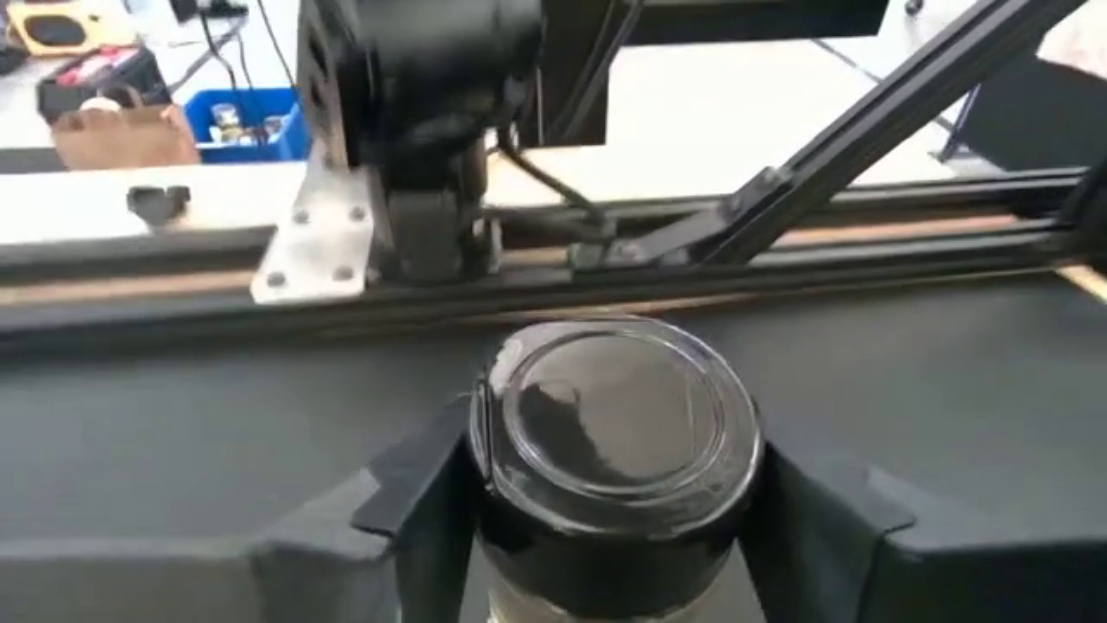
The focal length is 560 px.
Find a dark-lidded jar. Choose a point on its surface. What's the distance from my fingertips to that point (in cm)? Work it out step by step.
Where the fingertips would meet: at (610, 415), depth ~ 11.0 cm
Dark-lidded jar: at (616, 443), depth ~ 8.0 cm
Forward = object depth - fingertip depth = 8.0 - 11.0 = -3.0 cm
Right of the fingertips ~ -0.2 cm
Down from the fingertips ~ -0.1 cm
Distance = sqrt(forward**2 + right**2 + down**2) = sqrt((-3.0)**2 + (-0.2)**2 + (-0.1)**2) = 3.0 cm
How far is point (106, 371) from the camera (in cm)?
23.8
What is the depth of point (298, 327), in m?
0.26
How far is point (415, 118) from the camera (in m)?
0.20
